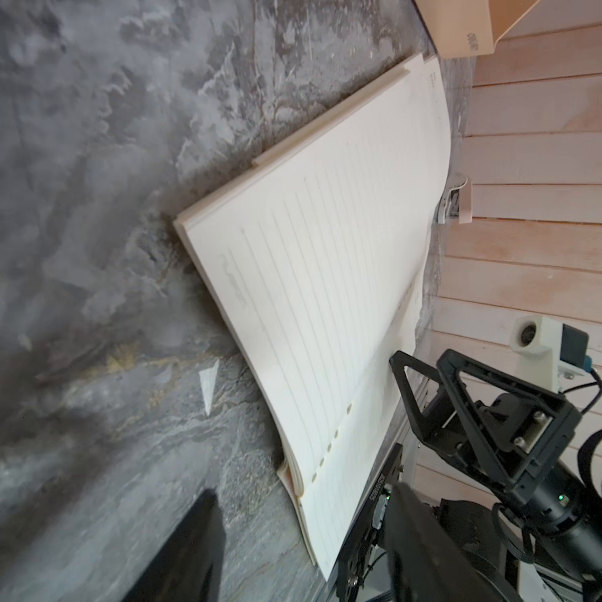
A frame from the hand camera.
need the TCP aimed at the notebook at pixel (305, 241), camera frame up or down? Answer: up
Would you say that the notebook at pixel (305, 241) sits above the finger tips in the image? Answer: yes
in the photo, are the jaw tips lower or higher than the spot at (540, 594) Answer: higher
